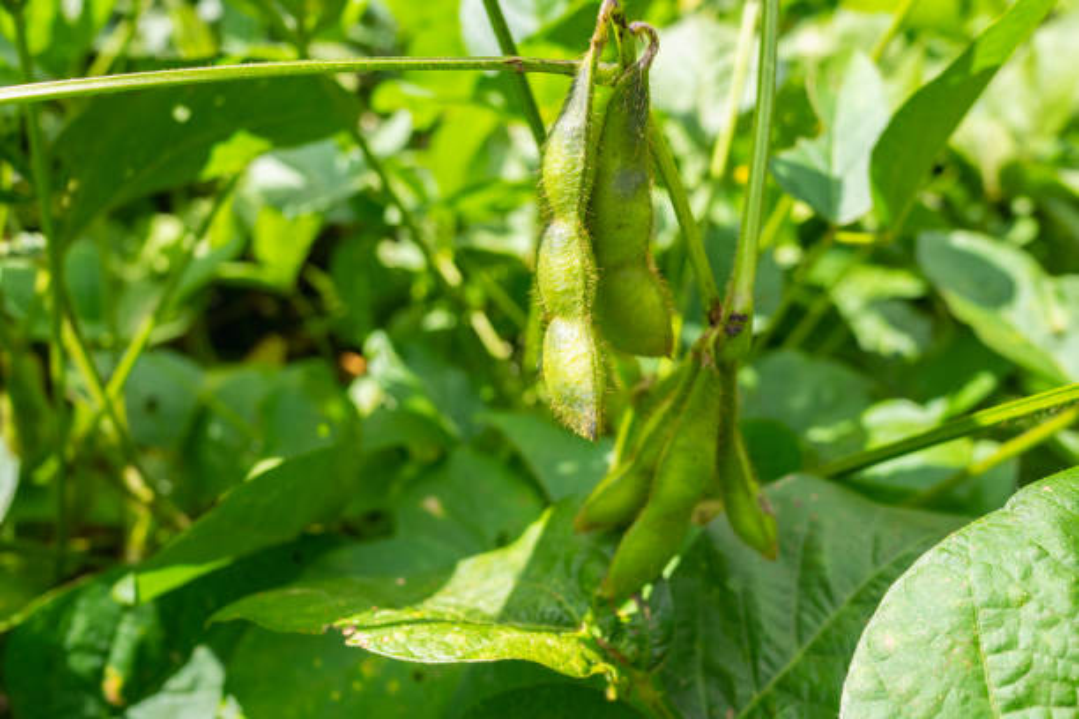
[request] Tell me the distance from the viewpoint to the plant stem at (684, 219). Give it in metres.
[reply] Somewhere near 0.183m.
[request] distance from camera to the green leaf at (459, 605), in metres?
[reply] Depth: 0.195m.
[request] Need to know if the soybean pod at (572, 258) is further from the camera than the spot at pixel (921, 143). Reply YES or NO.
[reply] NO
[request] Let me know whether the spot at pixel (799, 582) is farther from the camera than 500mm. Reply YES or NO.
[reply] NO
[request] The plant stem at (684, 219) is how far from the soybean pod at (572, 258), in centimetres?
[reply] Around 1.9cm, point to point.
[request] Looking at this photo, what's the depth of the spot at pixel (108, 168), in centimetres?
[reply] I'd say 23.7cm.
